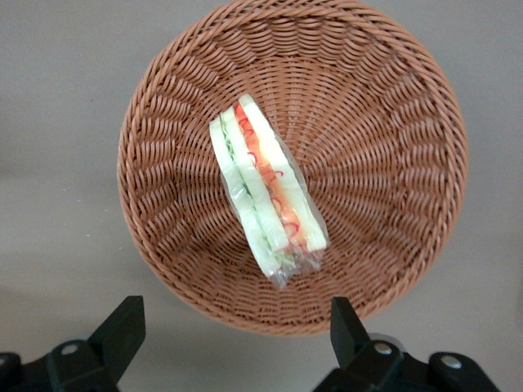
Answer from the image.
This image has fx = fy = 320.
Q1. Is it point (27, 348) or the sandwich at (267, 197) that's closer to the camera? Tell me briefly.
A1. The sandwich at (267, 197) is closer.

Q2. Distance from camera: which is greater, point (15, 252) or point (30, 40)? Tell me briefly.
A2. Point (15, 252) is further.

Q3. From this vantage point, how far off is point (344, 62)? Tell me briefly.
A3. Close to 27.7 centimeters.

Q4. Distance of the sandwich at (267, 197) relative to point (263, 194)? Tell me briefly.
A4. They're about 0.3 centimeters apart.

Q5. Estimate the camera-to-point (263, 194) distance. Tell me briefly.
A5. Roughly 22.3 centimeters from the viewpoint.

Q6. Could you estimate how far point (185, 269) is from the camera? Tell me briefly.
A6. I'd estimate 30.5 centimeters.

